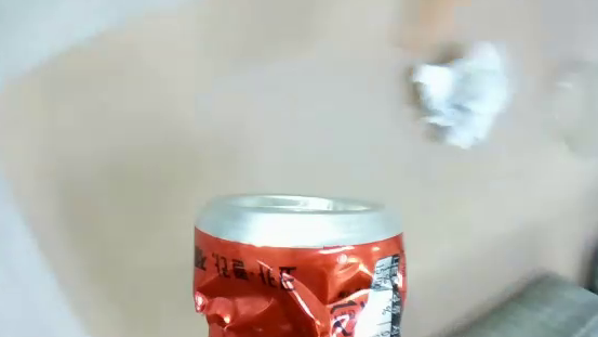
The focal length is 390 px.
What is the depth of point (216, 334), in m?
0.104
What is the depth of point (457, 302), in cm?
28.3
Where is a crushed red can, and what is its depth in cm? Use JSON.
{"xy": [301, 274], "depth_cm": 9.6}
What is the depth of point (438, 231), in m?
0.256
